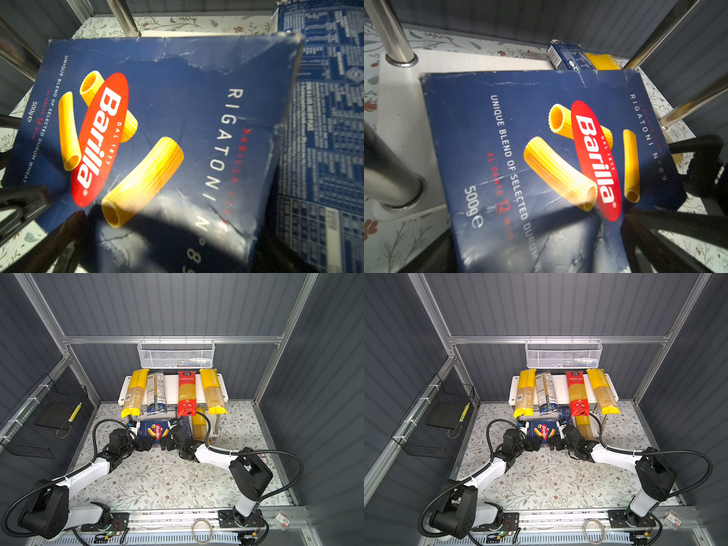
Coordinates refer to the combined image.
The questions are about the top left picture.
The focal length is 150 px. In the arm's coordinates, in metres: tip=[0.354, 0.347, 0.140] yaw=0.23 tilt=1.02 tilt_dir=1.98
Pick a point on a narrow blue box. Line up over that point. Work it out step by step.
Narrow blue box: at (334, 118)
Spot straight below the gripper: (163, 221)
Gap right in the picture ≈ 0.126 m
Gap up in the picture ≈ 0.063 m
Picture right, in the arm's axes = (cos(yaw), sin(yaw)) = (cos(0.23), sin(0.23)) = (0.974, 0.228)
Picture up, in the arm's axes = (-sin(yaw), cos(yaw)) = (-0.228, 0.974)
Move = gap right × picture right + gap up × picture up = 0.126 × (0.974, 0.228) + 0.063 × (-0.228, 0.974) = (0.108, 0.090) m
Goal = tip + move = (0.354, 0.347) + (0.108, 0.090) = (0.462, 0.437) m
Distance to move = √(0.108² + 0.090²) = 0.141 m
Lined up before moving (within 0.02 m)? 0.141 ≥ 0.02, so no
